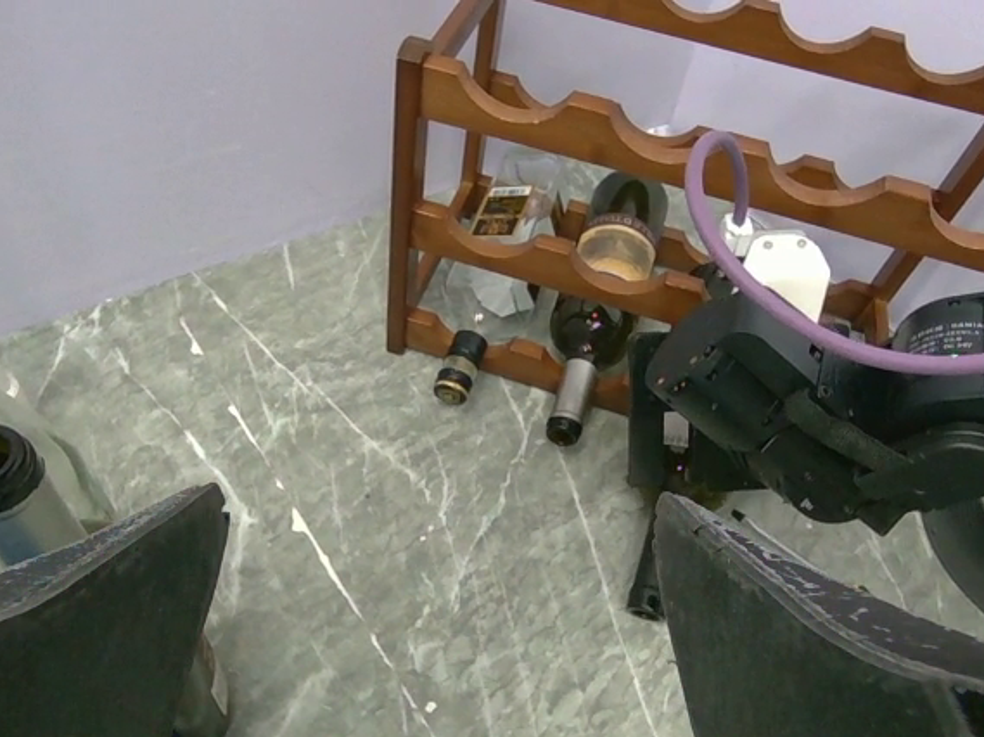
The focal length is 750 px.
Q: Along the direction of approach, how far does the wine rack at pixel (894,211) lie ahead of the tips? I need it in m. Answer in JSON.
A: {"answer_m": 0.293}
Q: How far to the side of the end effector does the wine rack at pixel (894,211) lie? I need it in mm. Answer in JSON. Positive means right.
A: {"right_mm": 255}
